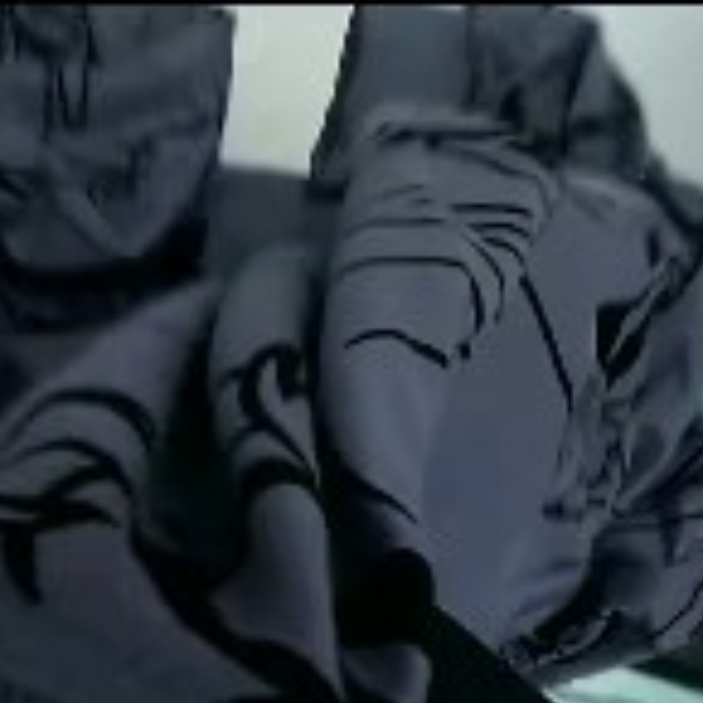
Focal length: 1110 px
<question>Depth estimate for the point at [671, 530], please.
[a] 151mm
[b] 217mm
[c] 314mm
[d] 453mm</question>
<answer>d</answer>
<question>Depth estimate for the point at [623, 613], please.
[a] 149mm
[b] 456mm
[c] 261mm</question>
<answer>b</answer>
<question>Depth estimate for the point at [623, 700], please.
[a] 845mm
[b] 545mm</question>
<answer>b</answer>
